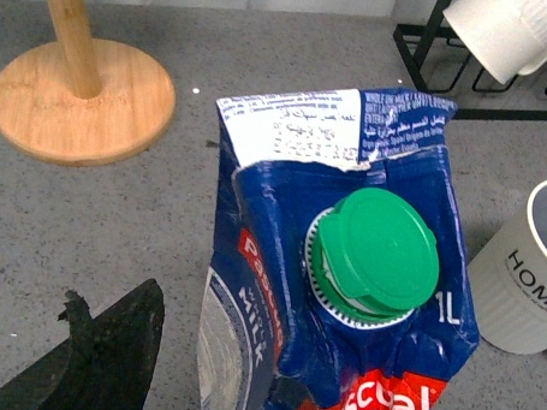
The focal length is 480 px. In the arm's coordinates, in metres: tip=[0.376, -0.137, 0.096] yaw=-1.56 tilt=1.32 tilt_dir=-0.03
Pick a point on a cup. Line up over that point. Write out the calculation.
Cup: at (534, 3)
Where the gripper would land: (364, 298)
Gap right in the image: about 0.156 m
Gap up in the image: about 0.301 m
Image right, in the arm's axes = (cos(yaw), sin(yaw)) = (cos(-1.56), sin(-1.56)) = (0.011, -1.000)
Image up, in the arm's axes = (-sin(yaw), cos(yaw)) = (1.000, 0.011)
Move = gap right * image right + gap up * image up = 0.156 * (0.011, -1.000) + 0.301 * (1.000, 0.011) = (0.303, -0.153) m
New position = tip + move = (0.376, -0.137) + (0.303, -0.153) = (0.679, -0.290) m
Distance to move = sqrt(0.303^2 + (-0.153)^2) = 0.339 m
Lined up already (within 0.02 m)? 0.339 >= 0.02, so no
